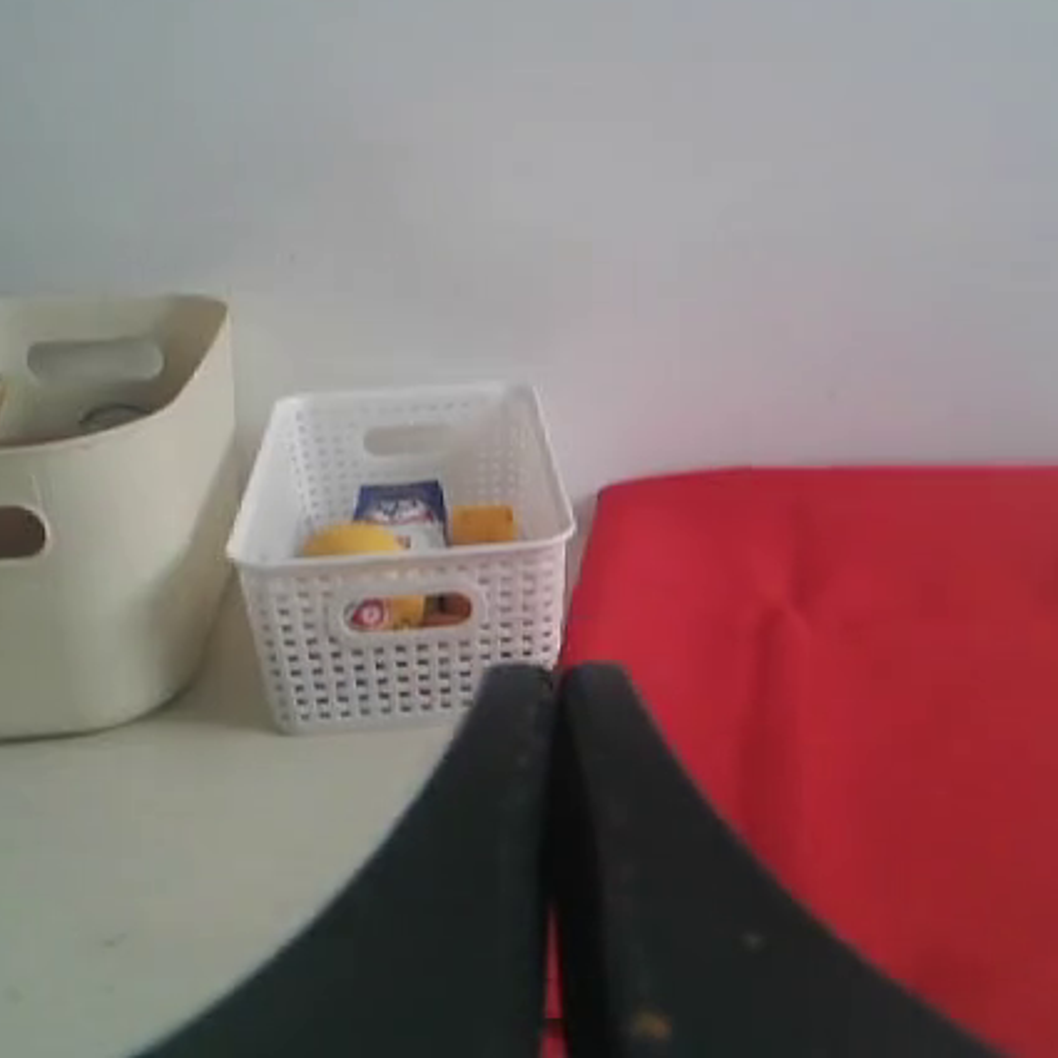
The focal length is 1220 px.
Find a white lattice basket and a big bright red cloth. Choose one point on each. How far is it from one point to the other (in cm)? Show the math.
White lattice basket: at (317, 660), depth ≈ 51.4 cm
Big bright red cloth: at (929, 708), depth ≈ 52.7 cm
Difference in the image plane ≈ 26.0 cm
Depth difference = 52.7 - 51.4 = 1.3 cm
Straight-line distance = √(difference in the image plane² + depth difference²) = √(26.0² + 1.3²) = 26.0 cm
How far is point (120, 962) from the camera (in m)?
0.408
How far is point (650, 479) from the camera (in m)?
0.718
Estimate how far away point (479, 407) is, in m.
0.692
